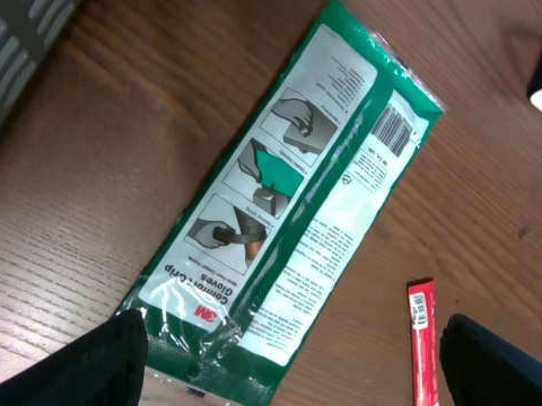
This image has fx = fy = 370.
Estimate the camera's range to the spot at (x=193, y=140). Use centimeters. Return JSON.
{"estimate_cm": 26.5}

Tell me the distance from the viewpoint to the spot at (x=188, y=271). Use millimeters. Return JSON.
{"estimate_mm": 258}

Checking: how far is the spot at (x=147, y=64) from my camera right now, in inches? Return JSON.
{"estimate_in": 9.9}

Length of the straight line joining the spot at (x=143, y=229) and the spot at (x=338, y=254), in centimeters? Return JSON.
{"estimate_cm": 14.9}

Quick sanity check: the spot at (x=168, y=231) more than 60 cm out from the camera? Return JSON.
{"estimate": false}

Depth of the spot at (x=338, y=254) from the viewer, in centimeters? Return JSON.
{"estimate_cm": 29.6}

